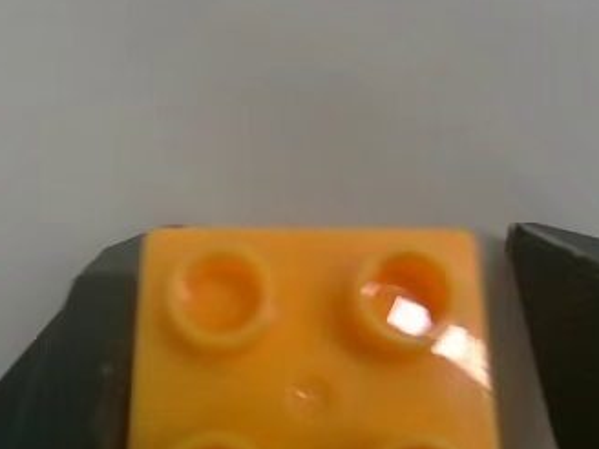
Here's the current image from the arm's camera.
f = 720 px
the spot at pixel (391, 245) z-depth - 7.4 centimetres.
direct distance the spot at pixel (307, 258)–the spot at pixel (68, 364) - 2.6 centimetres.
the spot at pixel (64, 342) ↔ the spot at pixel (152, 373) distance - 1.0 centimetres.
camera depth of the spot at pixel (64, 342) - 7.3 centimetres.
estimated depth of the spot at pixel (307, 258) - 7.3 centimetres.
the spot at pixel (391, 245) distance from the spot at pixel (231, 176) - 3.7 centimetres.
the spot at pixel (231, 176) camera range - 10.4 centimetres.
